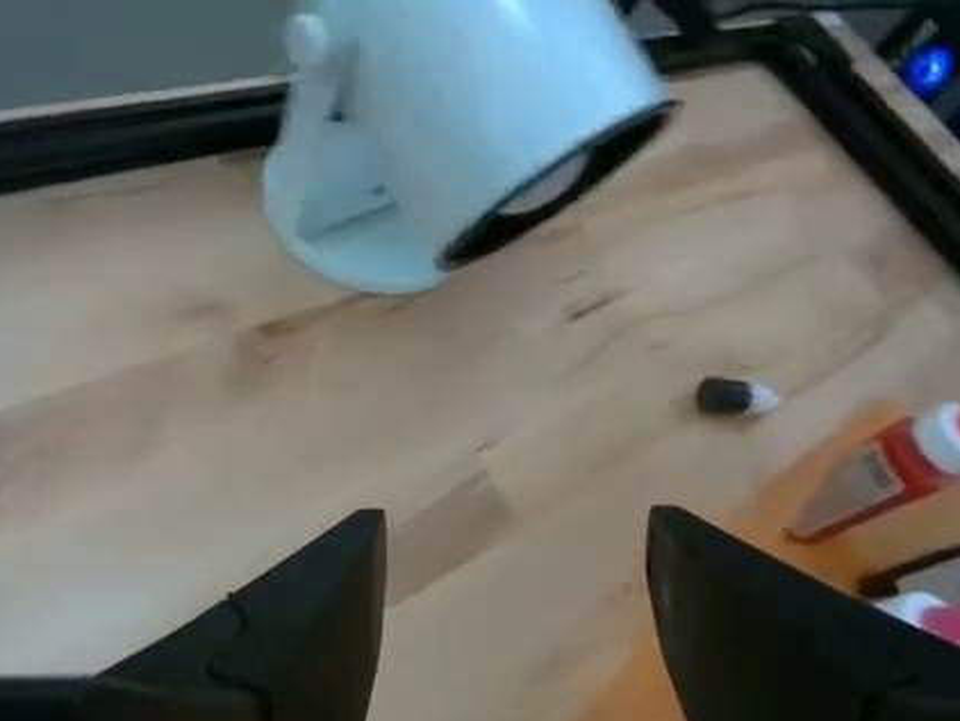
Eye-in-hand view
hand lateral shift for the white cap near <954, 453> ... Right by 0.194 m
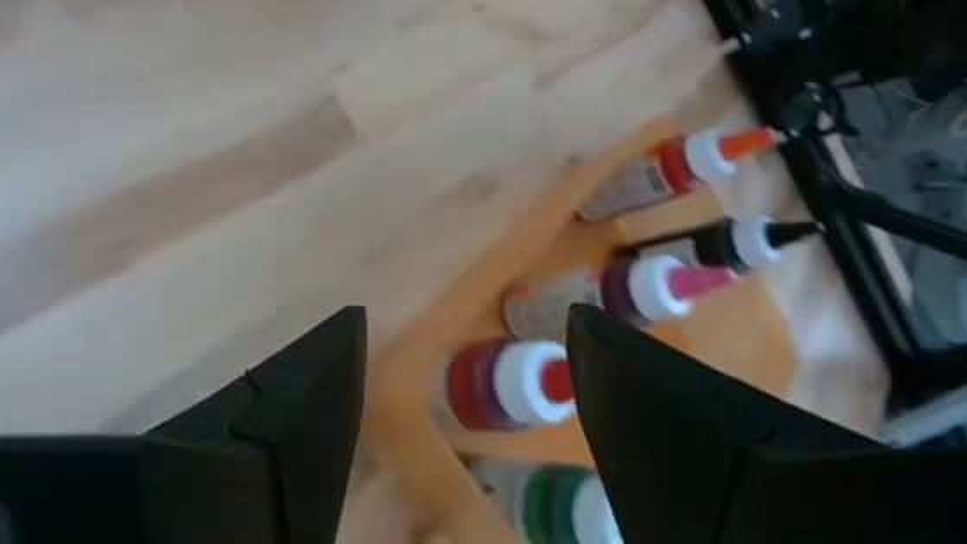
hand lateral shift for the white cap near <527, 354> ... Right by 0.026 m
